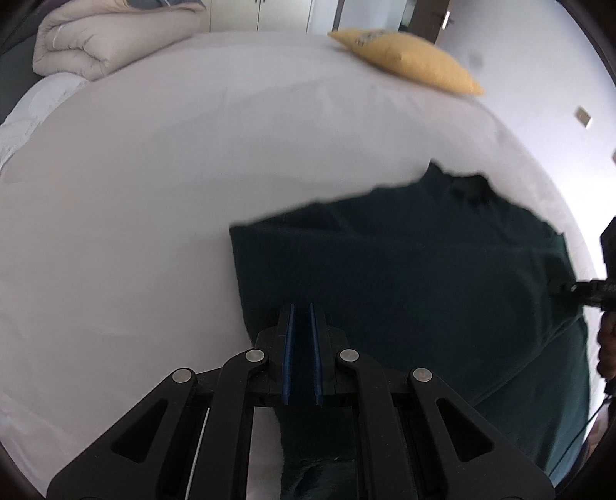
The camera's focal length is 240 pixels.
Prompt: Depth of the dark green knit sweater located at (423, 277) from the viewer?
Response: about 14.5 cm

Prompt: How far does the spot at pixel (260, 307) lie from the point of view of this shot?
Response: about 12.1 cm

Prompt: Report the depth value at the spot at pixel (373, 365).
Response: about 6.8 cm

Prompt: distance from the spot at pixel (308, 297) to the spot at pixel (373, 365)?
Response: about 6.2 cm

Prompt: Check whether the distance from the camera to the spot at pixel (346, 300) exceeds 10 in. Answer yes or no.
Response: no

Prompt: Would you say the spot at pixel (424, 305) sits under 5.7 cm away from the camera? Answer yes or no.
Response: no

